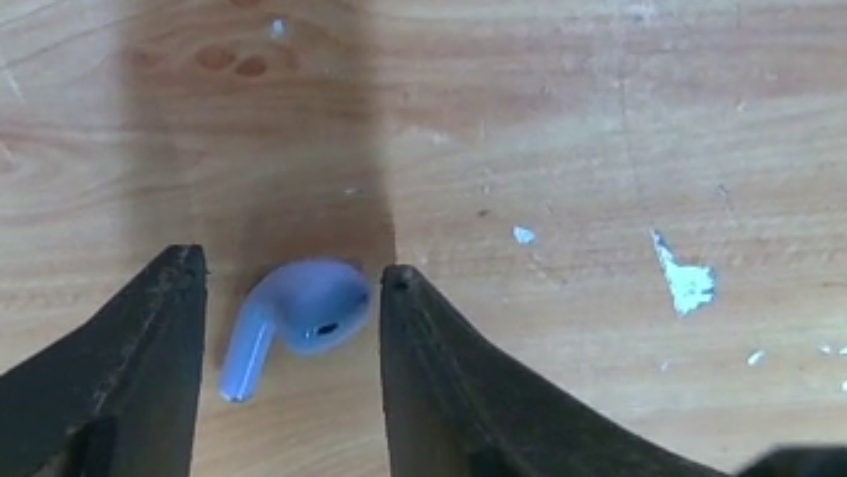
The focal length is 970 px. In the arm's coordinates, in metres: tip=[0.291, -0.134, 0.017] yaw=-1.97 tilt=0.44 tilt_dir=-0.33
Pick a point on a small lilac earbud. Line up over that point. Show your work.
Small lilac earbud: pixel (314, 300)
Spot straight below the gripper: (286, 258)
Gap right in the image ≈ 0.005 m
Gap up in the image ≈ -0.005 m
Image right, in the arm's axes = (cos(yaw), sin(yaw)) = (cos(-1.97), sin(-1.97)) = (-0.389, -0.921)
Image up, in the arm's axes = (-sin(yaw), cos(yaw)) = (0.921, -0.389)
Move = gap right * image right + gap up * image up = 0.005 * (-0.389, -0.921) + (-0.005) * (0.921, -0.389) = (-0.007, -0.003) m
New position = tip + move = (0.291, -0.134) + (-0.007, -0.003) = (0.284, -0.137) m
Length of the move = sqrt((-0.007)^2 + (-0.003)^2) = 0.008 m
Lined up before the move (within 0.02 m)? 0.008 < 0.02, so yes
